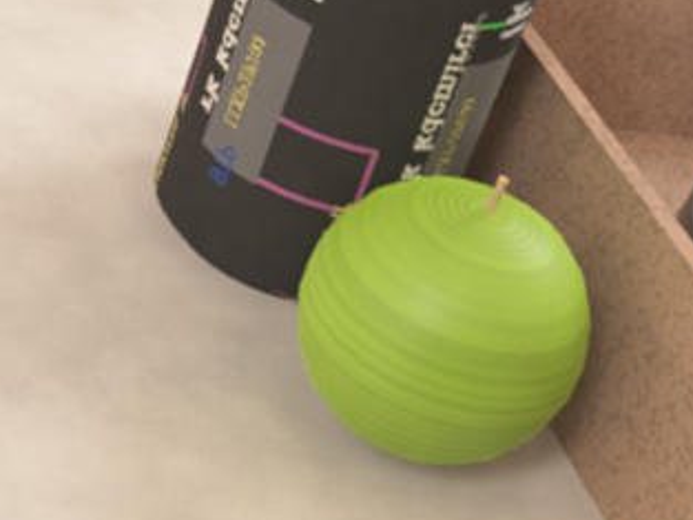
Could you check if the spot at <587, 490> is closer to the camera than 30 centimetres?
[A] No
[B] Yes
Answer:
A
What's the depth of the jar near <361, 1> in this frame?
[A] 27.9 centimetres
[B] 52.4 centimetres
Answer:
B
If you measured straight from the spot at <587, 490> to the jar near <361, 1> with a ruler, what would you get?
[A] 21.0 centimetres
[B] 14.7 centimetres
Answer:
B
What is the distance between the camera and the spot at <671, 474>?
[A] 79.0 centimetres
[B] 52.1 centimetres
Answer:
B
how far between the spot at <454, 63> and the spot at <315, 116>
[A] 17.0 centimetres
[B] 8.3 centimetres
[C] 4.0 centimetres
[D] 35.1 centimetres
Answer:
C
